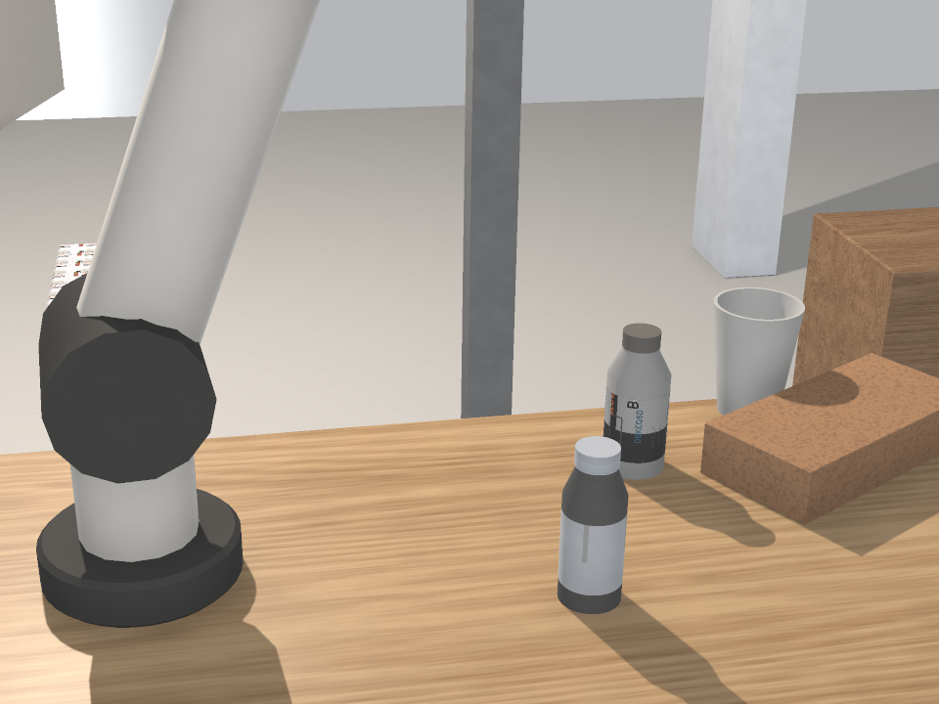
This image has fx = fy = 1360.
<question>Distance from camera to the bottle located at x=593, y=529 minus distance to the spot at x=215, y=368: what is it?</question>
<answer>About -88 inches.</answer>
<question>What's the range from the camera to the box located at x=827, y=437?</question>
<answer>About 42 inches.</answer>
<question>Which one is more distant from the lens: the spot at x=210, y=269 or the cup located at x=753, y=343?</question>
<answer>The cup located at x=753, y=343.</answer>
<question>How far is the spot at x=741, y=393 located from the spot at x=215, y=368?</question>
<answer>About 83 inches.</answer>
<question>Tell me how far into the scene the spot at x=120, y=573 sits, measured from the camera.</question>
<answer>About 35 inches.</answer>
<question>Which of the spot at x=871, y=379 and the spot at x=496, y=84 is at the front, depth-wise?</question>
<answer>The spot at x=871, y=379.</answer>
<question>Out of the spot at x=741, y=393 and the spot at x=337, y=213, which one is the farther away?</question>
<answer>The spot at x=337, y=213.</answer>
